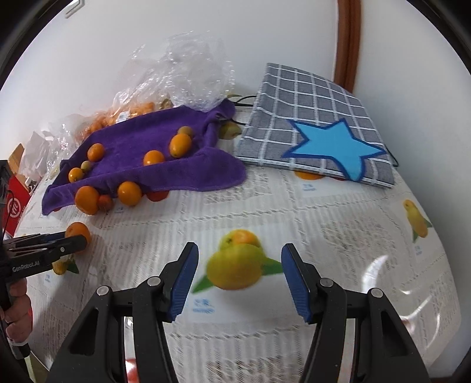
Weighing the small orange at x=180, y=144 against the purple towel for camera distance, the nearer is the purple towel.
For the small orange at x=180, y=144, the width is 4 cm.
The blue star appears at a camera distance of 23 cm.
